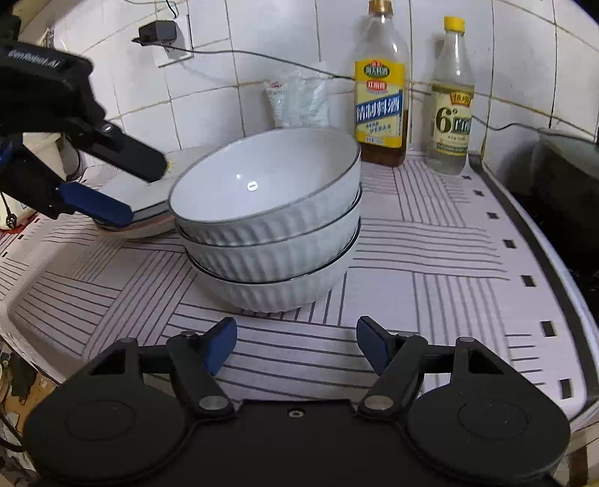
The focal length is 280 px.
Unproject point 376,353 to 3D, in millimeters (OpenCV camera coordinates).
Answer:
(33, 39, 107)

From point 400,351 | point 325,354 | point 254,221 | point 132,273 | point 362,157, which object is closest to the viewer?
point 400,351

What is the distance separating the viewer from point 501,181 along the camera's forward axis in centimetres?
41.6

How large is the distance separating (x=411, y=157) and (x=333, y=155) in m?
0.308

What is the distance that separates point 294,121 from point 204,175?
264mm

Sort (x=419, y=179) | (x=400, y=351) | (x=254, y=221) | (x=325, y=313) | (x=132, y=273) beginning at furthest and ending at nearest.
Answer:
(x=419, y=179), (x=132, y=273), (x=325, y=313), (x=254, y=221), (x=400, y=351)

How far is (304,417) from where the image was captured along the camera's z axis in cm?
5.4

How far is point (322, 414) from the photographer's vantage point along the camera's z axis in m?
0.054

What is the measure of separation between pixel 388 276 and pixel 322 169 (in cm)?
9.3

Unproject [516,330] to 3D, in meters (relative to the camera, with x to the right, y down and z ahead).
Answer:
(0.155, 0.051, 0.146)

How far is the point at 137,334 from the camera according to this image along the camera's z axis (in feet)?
0.556

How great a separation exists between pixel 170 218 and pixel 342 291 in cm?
17.8

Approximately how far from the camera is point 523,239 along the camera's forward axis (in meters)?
0.227

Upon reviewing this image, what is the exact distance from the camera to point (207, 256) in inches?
5.32

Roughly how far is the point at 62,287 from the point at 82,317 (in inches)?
2.88

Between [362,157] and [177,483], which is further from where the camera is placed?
[362,157]

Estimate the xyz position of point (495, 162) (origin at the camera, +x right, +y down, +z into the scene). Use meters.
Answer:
(0.371, -0.176, 0.401)

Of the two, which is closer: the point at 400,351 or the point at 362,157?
the point at 400,351

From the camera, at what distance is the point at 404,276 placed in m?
0.202

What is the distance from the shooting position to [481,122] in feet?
1.211

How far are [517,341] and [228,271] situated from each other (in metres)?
0.191

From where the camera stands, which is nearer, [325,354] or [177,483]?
[177,483]

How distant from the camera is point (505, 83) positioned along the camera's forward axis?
0.308m
